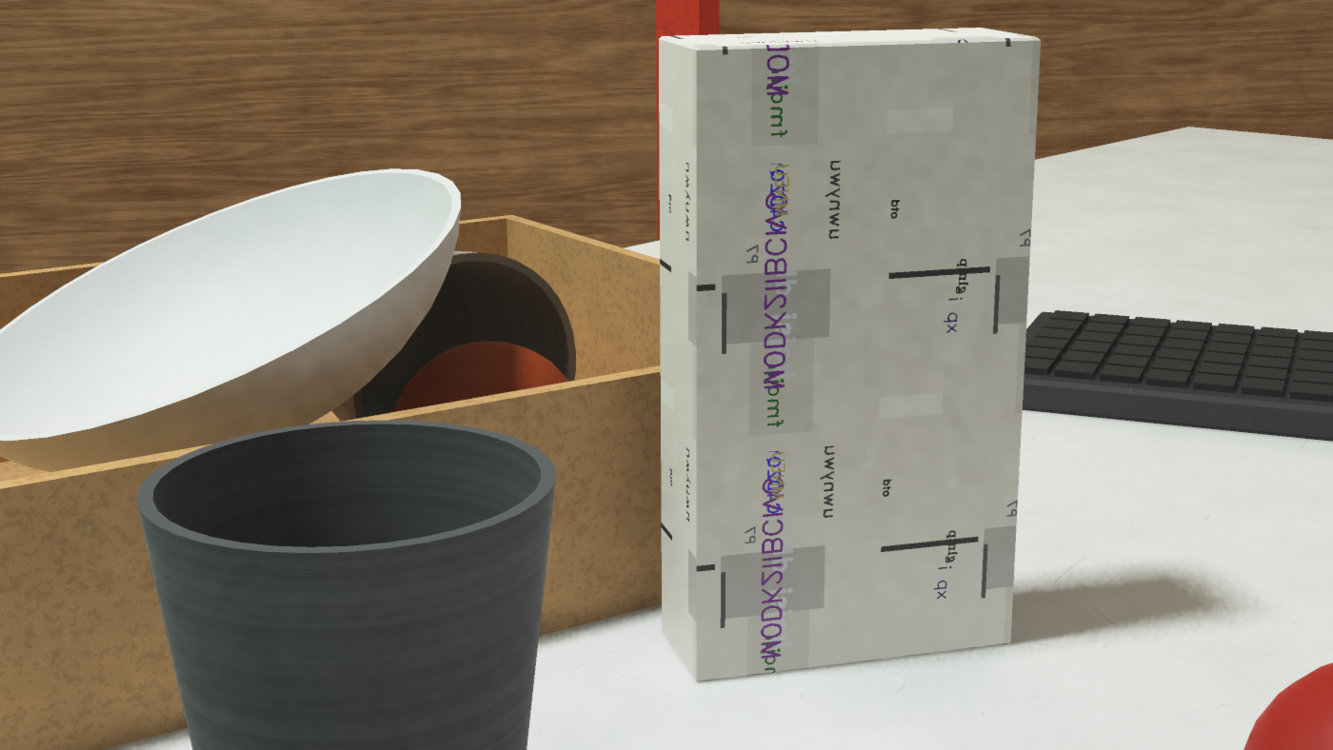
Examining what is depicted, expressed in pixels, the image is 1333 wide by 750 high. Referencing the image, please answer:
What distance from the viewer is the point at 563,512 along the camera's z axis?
530 mm

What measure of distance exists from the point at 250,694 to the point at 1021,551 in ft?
1.085

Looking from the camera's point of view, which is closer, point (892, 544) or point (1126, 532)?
point (892, 544)

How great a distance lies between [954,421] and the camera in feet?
1.649

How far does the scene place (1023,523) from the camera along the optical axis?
0.627 m

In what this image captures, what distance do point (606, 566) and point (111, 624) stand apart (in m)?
0.150

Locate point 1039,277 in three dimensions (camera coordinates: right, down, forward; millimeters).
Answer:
(212, -56, 1019)

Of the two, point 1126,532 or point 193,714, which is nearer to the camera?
point 193,714

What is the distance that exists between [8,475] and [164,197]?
2.774 meters

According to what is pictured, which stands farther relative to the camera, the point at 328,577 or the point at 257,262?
the point at 257,262

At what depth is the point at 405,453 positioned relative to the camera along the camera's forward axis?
0.398 m

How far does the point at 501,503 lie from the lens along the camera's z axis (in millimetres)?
387

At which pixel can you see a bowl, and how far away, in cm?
[228, 322], 63.7 cm

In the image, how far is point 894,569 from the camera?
51.0 cm

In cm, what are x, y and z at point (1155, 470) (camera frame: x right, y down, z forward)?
(18.6, 3.6, 68.3)

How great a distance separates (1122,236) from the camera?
3.729 feet

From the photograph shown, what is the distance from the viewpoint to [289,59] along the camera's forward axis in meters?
3.319

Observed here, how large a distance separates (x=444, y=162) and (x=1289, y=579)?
2.957 meters
